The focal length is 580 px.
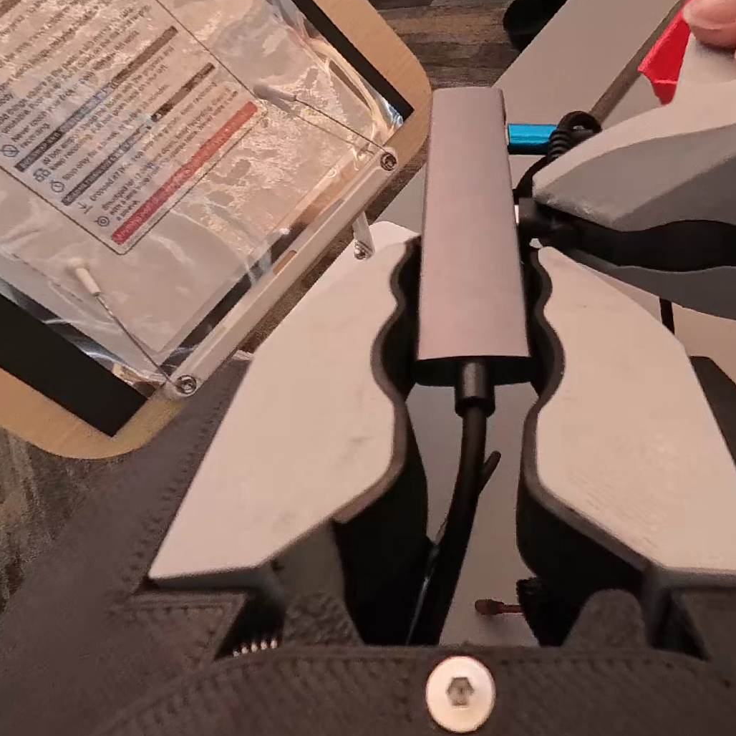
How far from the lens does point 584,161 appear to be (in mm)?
107

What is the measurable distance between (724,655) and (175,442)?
71 millimetres

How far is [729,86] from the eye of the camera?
0.090 m

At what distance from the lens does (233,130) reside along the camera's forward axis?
0.368m

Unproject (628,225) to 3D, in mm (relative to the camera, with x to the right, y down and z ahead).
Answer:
(54, -30, 109)

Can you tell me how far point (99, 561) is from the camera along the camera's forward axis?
2.95 inches

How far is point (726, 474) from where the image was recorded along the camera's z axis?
0.226 feet

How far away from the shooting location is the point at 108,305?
0.373 m

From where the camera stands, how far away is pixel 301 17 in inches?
14.27

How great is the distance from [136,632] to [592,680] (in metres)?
0.045

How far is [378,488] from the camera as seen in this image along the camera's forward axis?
0.076m

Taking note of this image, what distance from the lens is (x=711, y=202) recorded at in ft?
0.322

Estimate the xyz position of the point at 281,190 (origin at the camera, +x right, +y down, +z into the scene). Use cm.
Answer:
(-5.3, -11.8, 38.1)

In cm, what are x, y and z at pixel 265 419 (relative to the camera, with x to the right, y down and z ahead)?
(-1.3, 0.6, 8.8)
